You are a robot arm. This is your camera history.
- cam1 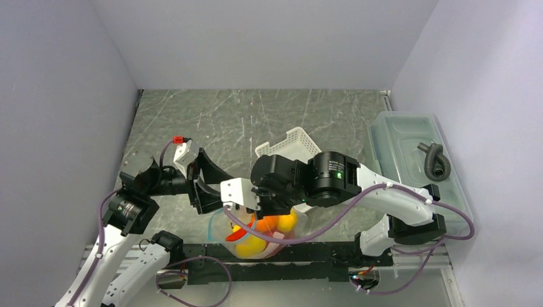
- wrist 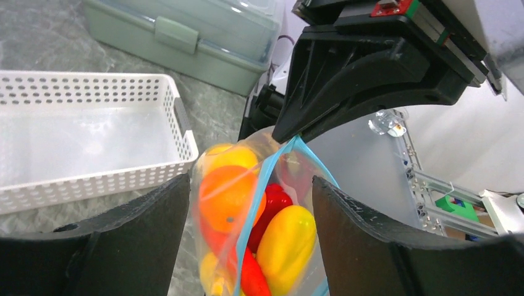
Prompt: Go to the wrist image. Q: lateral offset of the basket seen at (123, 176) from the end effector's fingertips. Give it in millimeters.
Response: 199 mm left

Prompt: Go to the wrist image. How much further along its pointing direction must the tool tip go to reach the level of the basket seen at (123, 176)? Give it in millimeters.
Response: 136 mm

